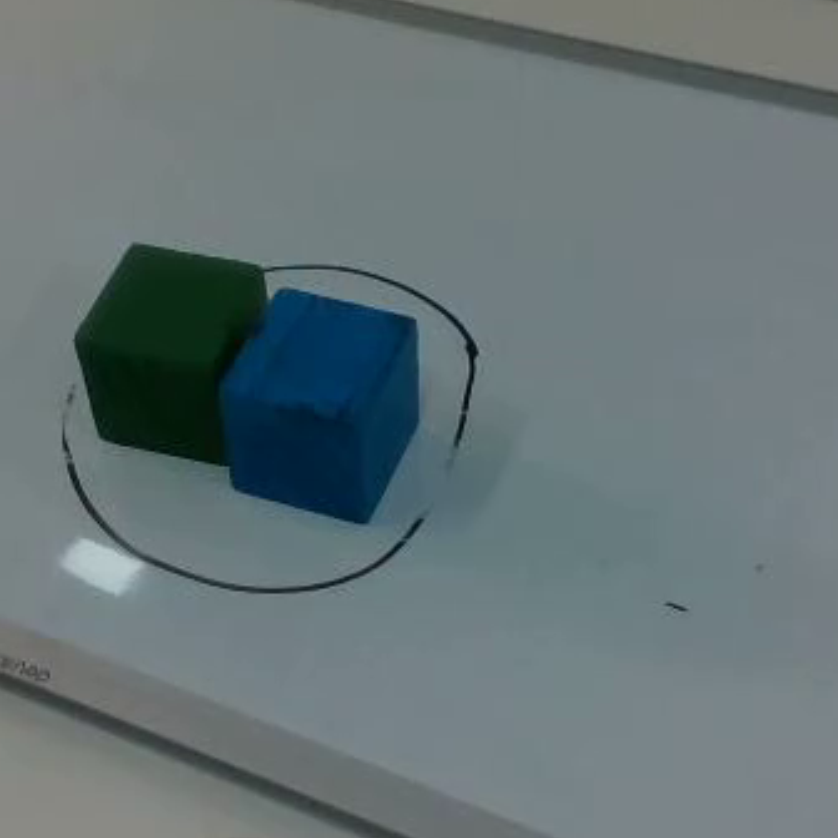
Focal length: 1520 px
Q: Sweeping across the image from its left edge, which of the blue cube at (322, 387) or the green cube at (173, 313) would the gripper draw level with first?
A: the green cube
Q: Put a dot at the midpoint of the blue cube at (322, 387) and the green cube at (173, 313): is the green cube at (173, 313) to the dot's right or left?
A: left
